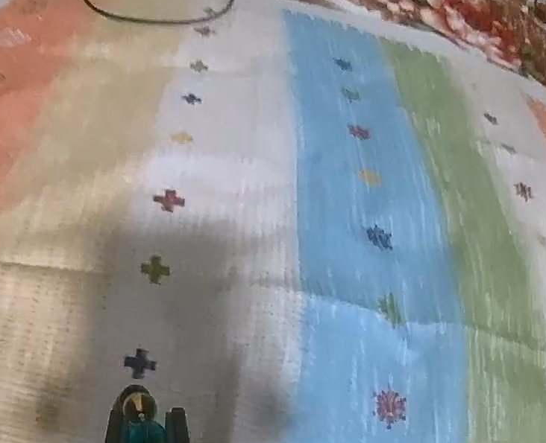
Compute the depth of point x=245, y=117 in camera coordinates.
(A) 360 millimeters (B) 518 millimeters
A
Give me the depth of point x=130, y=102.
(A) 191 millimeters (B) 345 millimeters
B
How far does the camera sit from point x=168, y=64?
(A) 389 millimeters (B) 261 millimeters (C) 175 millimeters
A
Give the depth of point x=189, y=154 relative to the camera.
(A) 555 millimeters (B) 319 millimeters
B
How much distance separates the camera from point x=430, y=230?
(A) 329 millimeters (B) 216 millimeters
A
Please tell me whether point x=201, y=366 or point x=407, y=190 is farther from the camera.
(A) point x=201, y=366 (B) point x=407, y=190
B
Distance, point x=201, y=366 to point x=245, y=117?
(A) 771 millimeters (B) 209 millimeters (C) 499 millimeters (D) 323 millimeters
B
